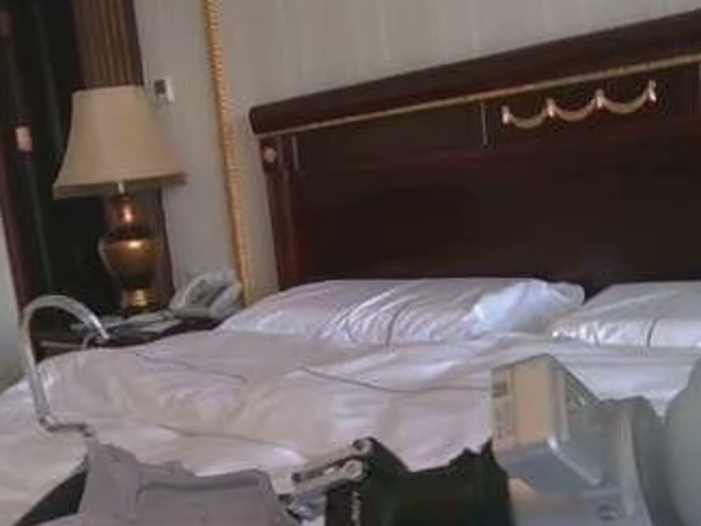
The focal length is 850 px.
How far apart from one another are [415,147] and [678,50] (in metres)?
0.66

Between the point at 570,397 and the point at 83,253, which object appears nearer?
the point at 570,397

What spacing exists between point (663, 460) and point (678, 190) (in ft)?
5.37

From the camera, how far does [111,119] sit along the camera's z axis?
264.2 centimetres

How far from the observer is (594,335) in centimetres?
152.4

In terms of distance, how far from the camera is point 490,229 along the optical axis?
2.16 meters

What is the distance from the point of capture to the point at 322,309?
6.749ft

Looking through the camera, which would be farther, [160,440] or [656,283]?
[656,283]

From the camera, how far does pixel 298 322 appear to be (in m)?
2.06

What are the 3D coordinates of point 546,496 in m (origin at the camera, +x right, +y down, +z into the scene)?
(0.082, 0.098, 0.358)

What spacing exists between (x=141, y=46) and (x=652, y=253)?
1.86m

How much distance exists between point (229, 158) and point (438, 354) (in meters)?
1.55

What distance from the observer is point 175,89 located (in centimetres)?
287.3

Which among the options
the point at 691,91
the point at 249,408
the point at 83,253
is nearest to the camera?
the point at 249,408

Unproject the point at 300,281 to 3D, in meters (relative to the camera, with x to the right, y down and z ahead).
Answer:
(-0.151, 0.057, 2.555)

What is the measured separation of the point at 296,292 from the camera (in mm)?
2251

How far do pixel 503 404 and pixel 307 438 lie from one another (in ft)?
2.88

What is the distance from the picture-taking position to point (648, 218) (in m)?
1.92

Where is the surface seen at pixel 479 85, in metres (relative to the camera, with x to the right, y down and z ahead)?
(0.296, -0.411, 2.109)

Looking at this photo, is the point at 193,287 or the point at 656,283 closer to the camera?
the point at 656,283

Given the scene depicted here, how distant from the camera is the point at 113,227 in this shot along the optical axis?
277.0 cm

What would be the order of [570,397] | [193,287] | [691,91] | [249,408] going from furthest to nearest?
[193,287] → [691,91] → [249,408] → [570,397]

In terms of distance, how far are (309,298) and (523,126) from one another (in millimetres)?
644
